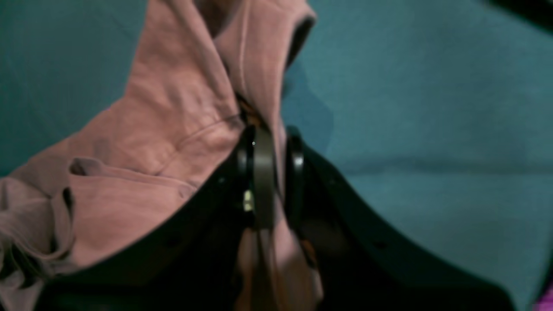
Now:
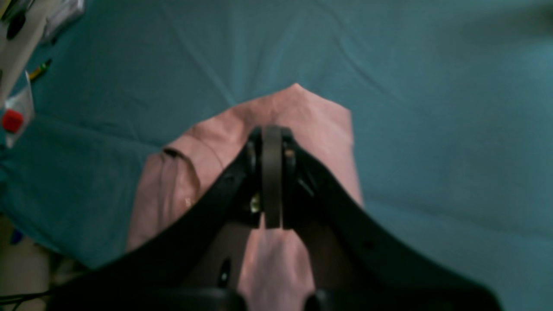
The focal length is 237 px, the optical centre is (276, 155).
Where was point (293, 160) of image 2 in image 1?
on the gripper
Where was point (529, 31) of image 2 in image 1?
out of view
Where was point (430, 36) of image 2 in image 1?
out of view
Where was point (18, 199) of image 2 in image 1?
out of view
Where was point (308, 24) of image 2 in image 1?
out of view
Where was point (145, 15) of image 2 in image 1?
out of view
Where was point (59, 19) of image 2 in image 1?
out of view
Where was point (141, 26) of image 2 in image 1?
out of view
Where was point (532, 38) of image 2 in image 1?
out of view
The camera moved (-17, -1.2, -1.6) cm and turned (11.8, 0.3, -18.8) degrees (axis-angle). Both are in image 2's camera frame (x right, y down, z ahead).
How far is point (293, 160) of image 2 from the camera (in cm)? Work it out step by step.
Same point in image 1: it moves with the camera, so can't triangulate
Depth: about 8.9 cm
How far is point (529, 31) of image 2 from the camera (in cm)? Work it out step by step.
Same point in image 1: out of view, so can't triangulate
Depth: about 17.9 cm
